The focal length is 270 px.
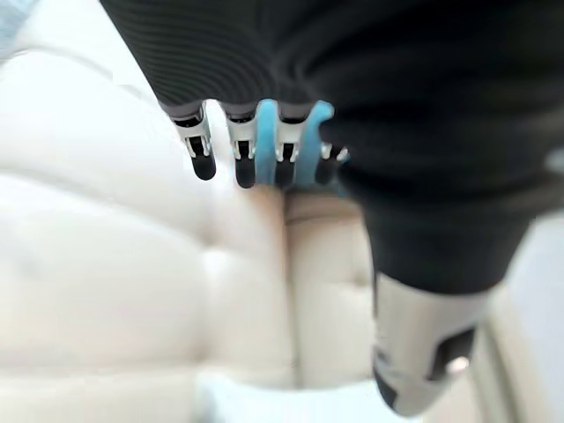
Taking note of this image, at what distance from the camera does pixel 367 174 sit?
0.208ft

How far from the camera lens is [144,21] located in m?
0.060

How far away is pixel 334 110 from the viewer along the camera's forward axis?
0.064 metres

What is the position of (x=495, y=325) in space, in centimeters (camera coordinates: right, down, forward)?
(39.3, 18.4, 52.8)

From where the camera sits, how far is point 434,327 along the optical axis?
0.218ft

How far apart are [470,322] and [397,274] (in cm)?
1.9

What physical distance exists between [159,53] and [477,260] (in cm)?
8.8

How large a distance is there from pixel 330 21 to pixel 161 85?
0.058 metres

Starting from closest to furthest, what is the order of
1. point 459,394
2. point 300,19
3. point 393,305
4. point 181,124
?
point 300,19
point 393,305
point 181,124
point 459,394

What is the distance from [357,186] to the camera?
66 mm

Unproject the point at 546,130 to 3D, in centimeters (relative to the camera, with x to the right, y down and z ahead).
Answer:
(4.4, -1.7, 4.7)

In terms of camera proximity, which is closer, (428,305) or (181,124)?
(428,305)

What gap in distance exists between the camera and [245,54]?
6.6 cm

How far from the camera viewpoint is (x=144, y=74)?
81 millimetres

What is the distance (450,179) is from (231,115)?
110 mm

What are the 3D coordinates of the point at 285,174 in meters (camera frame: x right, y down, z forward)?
(-0.002, -0.037, 0.191)

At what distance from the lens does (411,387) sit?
0.255ft

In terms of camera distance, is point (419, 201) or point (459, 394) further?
point (459, 394)

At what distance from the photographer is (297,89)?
7.4cm

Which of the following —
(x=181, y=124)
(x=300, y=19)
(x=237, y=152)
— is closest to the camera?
(x=300, y=19)

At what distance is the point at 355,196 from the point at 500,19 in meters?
0.039
